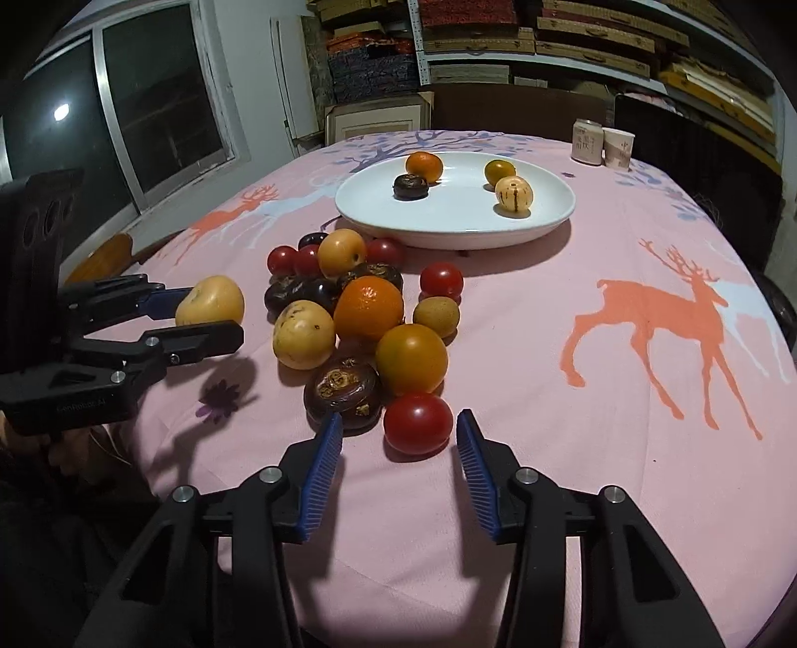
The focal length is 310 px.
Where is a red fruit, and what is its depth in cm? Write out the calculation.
Pixel: (417, 424)
Endpoints: (418, 393), (418, 455)
Size in pixels = 455 - 393 = 62 px
Actual size ≈ 2.8 cm
Distance from the camera = focal length · actual size / size in pixels = 310 · 2.8 / 62 = 14.0 cm
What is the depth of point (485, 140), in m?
0.565
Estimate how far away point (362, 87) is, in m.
1.325
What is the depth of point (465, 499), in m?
0.118
